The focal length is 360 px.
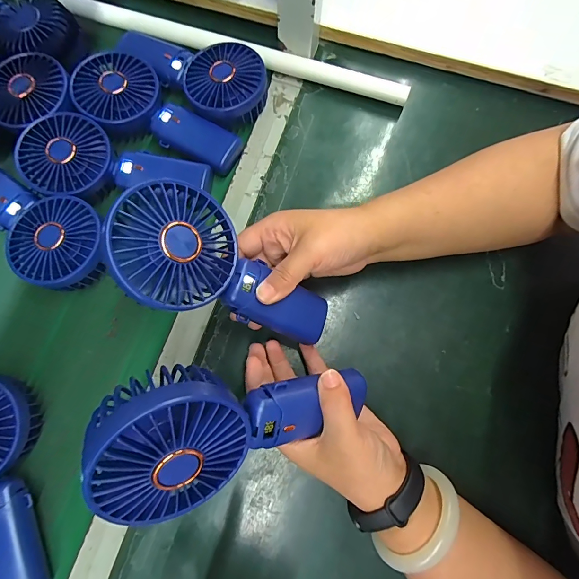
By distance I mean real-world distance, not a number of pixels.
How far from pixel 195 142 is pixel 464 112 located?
0.307 metres

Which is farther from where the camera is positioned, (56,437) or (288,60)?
(288,60)

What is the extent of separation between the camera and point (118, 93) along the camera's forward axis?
36.9cm

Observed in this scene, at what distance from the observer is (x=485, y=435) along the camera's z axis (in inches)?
12.82

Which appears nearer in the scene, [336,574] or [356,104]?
[336,574]

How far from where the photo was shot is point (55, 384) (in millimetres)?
345

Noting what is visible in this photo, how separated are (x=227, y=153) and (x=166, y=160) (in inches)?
2.46

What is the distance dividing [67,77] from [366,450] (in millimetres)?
449

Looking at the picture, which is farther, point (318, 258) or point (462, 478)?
point (462, 478)

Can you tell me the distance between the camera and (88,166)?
0.350 metres

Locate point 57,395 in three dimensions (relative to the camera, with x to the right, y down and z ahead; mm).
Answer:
(-223, 102, 343)

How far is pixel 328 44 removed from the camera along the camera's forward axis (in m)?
0.422

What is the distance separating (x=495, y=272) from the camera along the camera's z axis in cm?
37.0

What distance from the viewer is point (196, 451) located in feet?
0.644

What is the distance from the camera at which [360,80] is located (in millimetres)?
395

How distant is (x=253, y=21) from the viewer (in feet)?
1.410

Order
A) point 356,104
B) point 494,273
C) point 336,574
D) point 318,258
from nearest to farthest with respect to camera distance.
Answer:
point 318,258
point 336,574
point 494,273
point 356,104

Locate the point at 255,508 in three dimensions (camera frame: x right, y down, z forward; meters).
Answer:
(-0.029, 0.188, 0.307)

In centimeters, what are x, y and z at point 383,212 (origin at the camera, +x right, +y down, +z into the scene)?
(7.6, -6.2, 29.0)

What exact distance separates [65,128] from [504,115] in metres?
0.477

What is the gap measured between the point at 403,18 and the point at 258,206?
515mm

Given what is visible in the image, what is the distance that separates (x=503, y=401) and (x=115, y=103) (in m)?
0.480

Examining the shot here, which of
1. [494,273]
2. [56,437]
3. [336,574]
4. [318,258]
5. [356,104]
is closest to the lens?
[318,258]
